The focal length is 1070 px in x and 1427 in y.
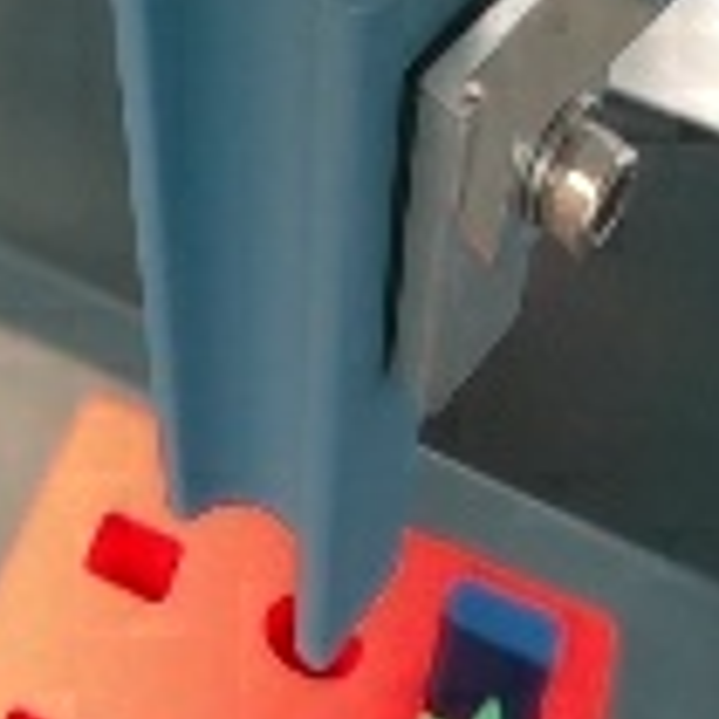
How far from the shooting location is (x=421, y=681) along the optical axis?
1.315 feet

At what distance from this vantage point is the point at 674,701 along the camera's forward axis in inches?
18.11

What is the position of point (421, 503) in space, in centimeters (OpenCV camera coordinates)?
(2.8, 5.0, 49.8)

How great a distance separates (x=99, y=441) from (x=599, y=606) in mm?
226

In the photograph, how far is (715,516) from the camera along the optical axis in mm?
474

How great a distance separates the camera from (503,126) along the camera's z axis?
112mm

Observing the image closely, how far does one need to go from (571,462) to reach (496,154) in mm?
387

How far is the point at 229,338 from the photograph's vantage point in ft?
0.516

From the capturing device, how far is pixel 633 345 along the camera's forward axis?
45.2 centimetres

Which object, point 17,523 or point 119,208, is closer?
point 17,523

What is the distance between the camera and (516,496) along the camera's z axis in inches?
19.88

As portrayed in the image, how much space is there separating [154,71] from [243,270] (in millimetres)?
27

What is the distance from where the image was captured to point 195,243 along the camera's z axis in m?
0.147

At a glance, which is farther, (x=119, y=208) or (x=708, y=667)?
(x=119, y=208)

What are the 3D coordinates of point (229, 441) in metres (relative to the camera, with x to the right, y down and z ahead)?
(-0.021, 0.010, 0.170)

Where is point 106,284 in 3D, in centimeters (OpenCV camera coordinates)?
(-13.1, -2.9, 54.4)

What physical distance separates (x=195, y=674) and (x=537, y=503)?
185mm

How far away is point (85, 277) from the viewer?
1.797 ft

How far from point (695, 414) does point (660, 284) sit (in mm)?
49
